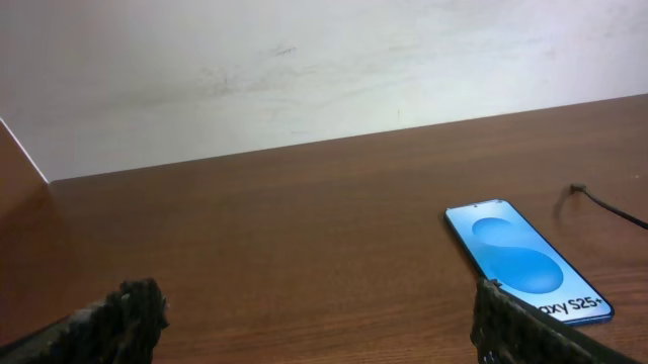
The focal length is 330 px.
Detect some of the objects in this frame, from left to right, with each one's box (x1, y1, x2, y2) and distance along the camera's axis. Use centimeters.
- blue smartphone: [446, 199, 614, 326], 32.0 cm
- black cable: [570, 183, 648, 230], 39.1 cm

